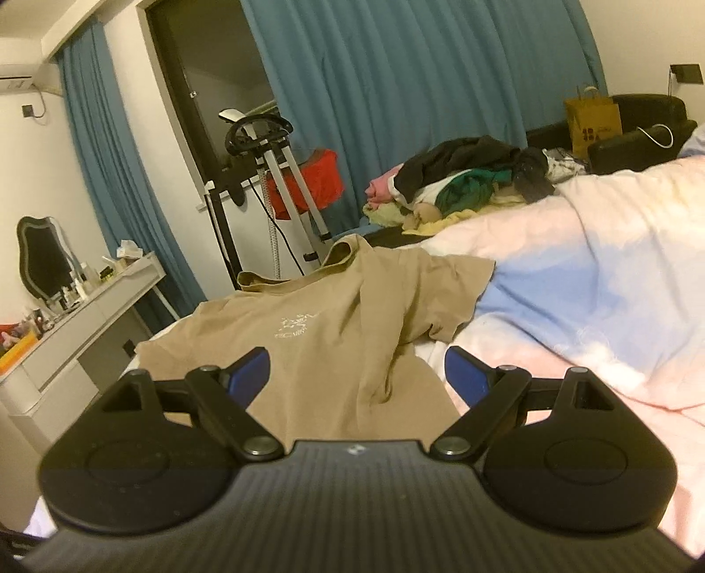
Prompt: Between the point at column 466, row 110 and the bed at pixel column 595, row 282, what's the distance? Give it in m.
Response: 1.30

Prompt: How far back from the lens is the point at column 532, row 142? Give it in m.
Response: 1.35

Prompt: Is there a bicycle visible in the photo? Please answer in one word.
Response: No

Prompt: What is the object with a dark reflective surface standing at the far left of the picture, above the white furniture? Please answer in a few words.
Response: A mirror

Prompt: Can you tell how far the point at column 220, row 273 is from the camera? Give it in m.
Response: 1.82

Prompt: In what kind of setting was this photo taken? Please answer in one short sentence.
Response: The photo was taken in a bedroom.

